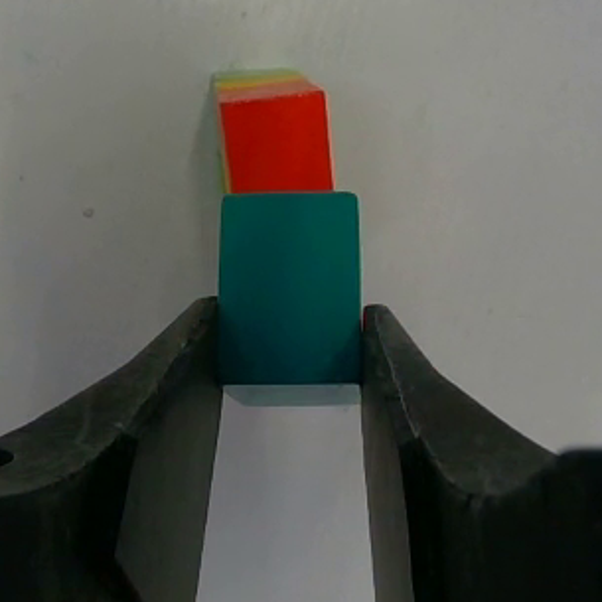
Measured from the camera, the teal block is 5.5 inches away.
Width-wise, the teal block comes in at 1.0 inches.
